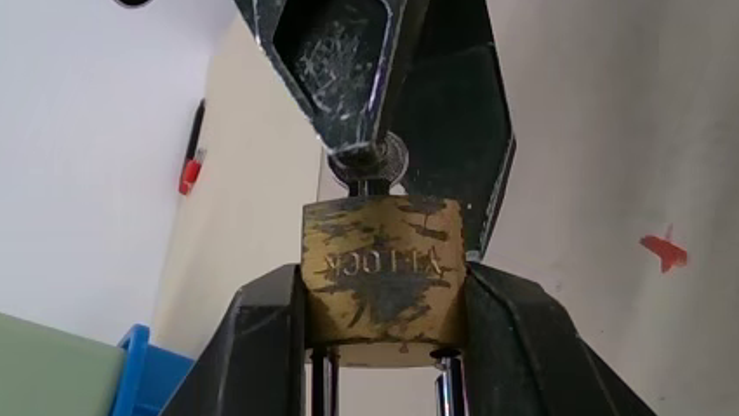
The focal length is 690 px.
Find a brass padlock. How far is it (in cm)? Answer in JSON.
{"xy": [385, 272], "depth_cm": 9.1}
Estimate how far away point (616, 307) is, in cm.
17.6
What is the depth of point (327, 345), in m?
0.09
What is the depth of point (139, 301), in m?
0.73
